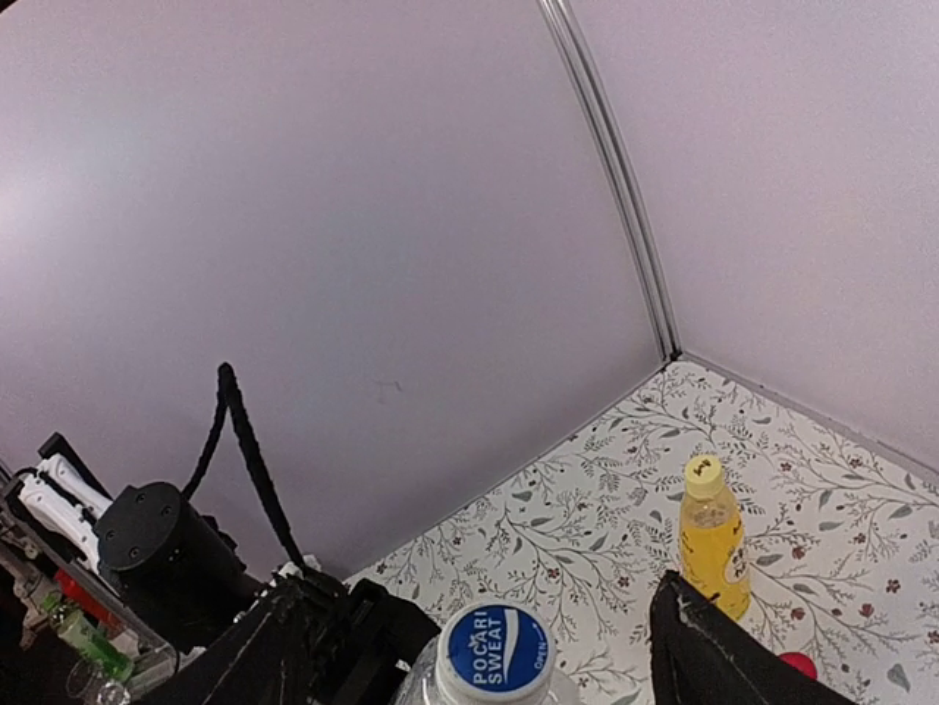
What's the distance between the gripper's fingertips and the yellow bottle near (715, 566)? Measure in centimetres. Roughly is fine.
35 cm from the fingertips.
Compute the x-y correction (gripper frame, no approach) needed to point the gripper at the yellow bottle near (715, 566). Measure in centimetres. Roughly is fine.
Go 20 cm to the right and 23 cm down.
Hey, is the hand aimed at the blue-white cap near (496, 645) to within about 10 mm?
no
